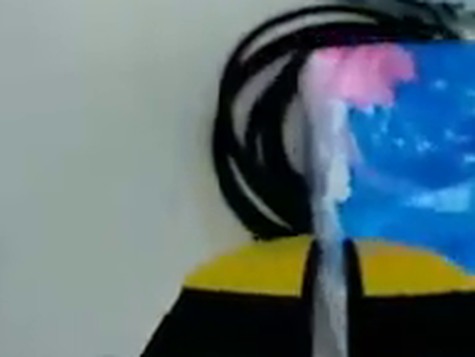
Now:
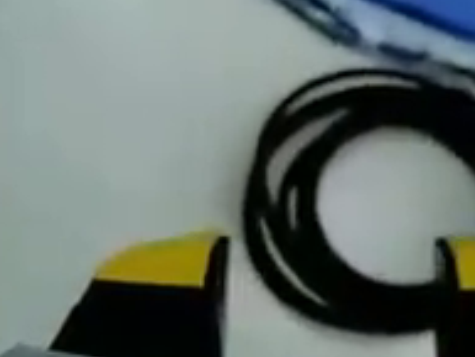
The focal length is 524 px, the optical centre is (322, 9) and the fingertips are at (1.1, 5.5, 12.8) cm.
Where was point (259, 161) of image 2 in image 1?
[223, 103]
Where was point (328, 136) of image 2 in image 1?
[289, 74]
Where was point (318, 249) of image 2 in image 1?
[288, 183]
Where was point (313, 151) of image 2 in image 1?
[276, 89]
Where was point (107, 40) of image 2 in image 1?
[69, 7]
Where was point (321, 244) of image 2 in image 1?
[290, 178]
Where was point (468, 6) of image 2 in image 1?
out of view
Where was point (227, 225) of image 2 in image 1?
[198, 169]
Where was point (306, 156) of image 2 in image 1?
[269, 94]
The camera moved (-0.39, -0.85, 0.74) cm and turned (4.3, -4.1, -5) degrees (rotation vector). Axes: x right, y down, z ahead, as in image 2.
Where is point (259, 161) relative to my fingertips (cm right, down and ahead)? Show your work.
Same point in image 1: (223, 103)
Lens distortion: too large to triangulate
Estimated depth: about 18.8 cm
Right of the camera: about -2.4 cm
Down from the camera: about 5.7 cm
From the fingertips = (right, down, depth) - fingertips = (-2.4, 5.7, 18.8) - (1.1, 5.5, 12.8) = (-3.5, 0.2, 6.0) cm
Between the fingers? no
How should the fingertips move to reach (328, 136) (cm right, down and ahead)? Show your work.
Same point in image 1: (289, 74)
Lens distortion: too large to triangulate
Estimated depth: about 19.6 cm
Right of the camera: about 0.2 cm
Down from the camera: about 4.9 cm
From the fingertips = (right, down, depth) - fingertips = (0.2, 4.9, 19.6) - (1.1, 5.5, 12.8) = (-0.9, -0.6, 6.8) cm
Between the fingers? no
